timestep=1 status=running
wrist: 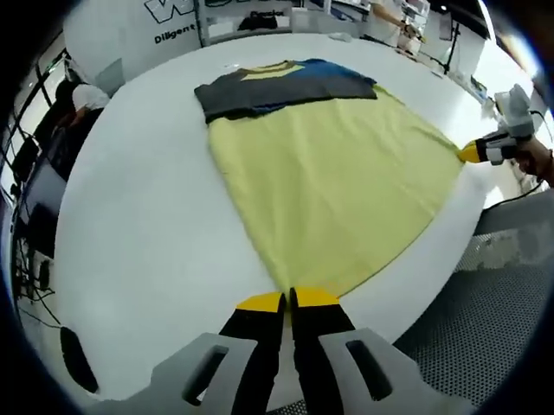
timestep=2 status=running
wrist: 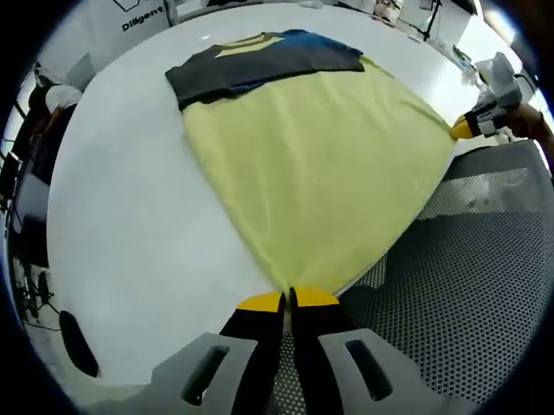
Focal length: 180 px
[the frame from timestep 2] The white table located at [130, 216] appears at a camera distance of 0.137 m.
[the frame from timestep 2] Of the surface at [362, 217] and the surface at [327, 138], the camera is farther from the surface at [327, 138].
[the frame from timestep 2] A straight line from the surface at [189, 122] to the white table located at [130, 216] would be 0.120 m long.
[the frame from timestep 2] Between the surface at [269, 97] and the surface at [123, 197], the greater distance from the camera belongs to the surface at [269, 97].
